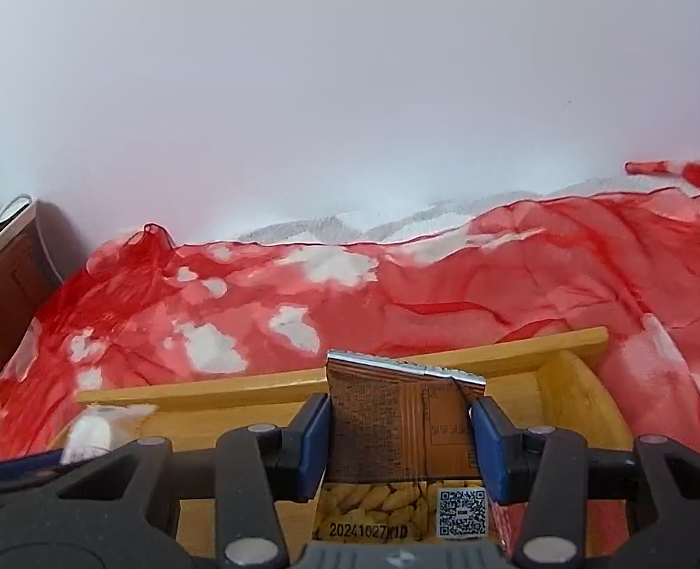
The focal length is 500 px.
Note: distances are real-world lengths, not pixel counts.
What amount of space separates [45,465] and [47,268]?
1.886ft

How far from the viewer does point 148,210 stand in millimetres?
625

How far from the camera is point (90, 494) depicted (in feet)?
0.243

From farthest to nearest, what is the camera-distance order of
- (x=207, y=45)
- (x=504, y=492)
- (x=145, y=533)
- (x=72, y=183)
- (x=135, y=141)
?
(x=72, y=183) > (x=135, y=141) > (x=207, y=45) > (x=504, y=492) > (x=145, y=533)

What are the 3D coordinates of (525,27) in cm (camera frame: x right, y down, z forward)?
(15.9, -24.2, 41.5)

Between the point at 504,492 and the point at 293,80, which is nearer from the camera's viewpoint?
the point at 504,492

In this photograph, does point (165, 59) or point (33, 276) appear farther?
point (33, 276)

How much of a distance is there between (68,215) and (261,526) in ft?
2.357

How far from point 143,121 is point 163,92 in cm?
4.8

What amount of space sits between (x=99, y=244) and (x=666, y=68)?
0.738m

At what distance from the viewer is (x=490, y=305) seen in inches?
13.47

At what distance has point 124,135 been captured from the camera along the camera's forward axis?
562 mm

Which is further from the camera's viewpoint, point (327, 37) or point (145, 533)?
point (327, 37)

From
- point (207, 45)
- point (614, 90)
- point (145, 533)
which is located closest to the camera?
point (145, 533)

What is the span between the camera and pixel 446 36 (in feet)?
1.433

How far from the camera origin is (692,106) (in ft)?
1.358

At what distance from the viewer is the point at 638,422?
22.9 centimetres

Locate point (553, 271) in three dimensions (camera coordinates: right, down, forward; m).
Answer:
(0.148, -0.010, 0.353)

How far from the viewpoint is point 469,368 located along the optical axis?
0.903 ft

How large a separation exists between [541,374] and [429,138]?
1.029ft

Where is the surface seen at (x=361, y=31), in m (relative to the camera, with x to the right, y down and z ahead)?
(0.006, -0.242, 0.449)

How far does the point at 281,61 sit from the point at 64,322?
395 mm

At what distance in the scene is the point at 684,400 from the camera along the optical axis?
21.6 centimetres
